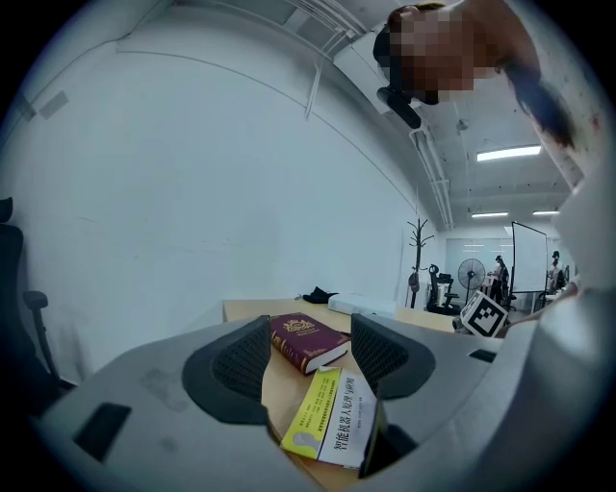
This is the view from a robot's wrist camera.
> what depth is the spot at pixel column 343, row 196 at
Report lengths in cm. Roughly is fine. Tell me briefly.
Depth: 109cm.
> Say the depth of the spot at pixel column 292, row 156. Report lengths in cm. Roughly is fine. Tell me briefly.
Looks like 82cm.
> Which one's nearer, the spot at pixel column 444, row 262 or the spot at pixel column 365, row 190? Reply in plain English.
The spot at pixel column 365, row 190, by the look of it.
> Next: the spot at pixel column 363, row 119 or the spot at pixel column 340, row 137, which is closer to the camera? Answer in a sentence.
The spot at pixel column 340, row 137 is closer to the camera.
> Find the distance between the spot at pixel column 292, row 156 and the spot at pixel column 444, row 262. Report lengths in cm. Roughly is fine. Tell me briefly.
About 603cm, straight-line.
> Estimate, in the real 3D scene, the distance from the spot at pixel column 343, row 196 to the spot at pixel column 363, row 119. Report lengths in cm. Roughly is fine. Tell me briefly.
About 120cm.
